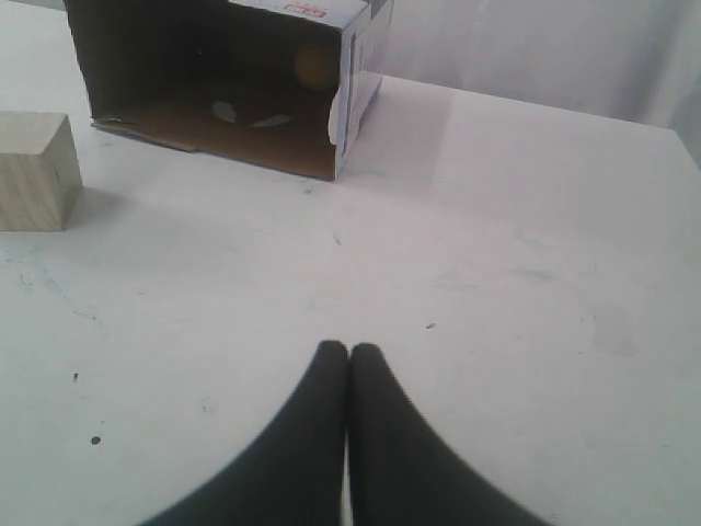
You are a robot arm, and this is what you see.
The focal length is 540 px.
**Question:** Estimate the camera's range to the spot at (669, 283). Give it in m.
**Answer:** 0.421 metres

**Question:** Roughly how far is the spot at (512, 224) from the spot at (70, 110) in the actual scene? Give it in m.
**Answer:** 0.433 metres

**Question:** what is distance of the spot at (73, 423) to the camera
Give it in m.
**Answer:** 0.271 metres

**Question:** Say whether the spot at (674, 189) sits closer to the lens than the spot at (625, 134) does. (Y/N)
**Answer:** Y

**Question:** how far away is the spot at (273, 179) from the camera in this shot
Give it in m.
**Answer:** 0.476 metres

